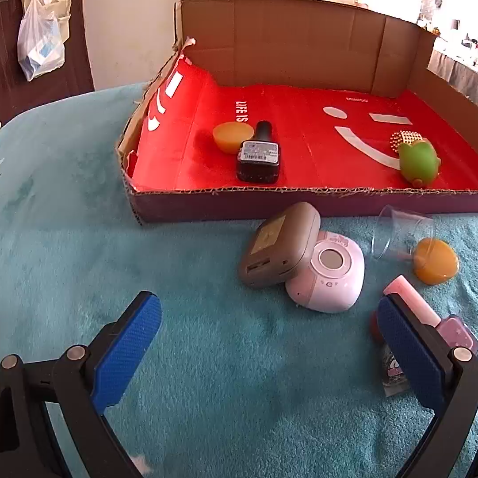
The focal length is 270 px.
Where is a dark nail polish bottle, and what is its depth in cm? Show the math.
Pixel: (258, 156)
Opposite edges: (239, 150), (279, 153)
Size in the image = √((279 - 239)² + (153 - 150)²) = 40 px
Actual size ≈ 3.3 cm
Distance = focal length · actual size / size in the image = 270 · 3.3 / 40 = 22.3 cm
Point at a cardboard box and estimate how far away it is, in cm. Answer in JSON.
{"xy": [300, 43], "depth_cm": 31.9}
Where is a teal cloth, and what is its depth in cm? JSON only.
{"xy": [251, 390], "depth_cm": 12.0}
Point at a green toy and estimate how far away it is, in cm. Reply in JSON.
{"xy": [420, 162], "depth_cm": 22.0}
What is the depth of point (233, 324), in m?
0.144
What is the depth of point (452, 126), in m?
0.289
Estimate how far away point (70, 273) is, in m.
0.151
